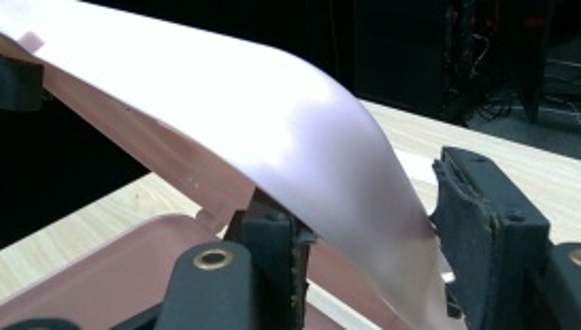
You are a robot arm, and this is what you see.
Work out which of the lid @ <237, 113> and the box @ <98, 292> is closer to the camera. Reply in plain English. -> From the camera's viewpoint, the closer of the lid @ <237, 113> and the box @ <98, 292> is the lid.
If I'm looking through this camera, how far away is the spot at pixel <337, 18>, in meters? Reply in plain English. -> The spot at pixel <337, 18> is at a depth of 1.657 m.
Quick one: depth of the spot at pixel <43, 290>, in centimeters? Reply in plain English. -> The distance from the camera to the spot at pixel <43, 290> is 26.9 cm.
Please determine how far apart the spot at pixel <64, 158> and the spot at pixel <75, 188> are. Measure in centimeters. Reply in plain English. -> The real-world distance between the spot at pixel <64, 158> and the spot at pixel <75, 188> is approximately 9.0 cm.
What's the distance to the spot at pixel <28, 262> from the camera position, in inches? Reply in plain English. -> The spot at pixel <28, 262> appears at a camera distance of 19.1 in.
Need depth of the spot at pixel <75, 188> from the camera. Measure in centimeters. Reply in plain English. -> The spot at pixel <75, 188> is at a depth of 126.8 cm.
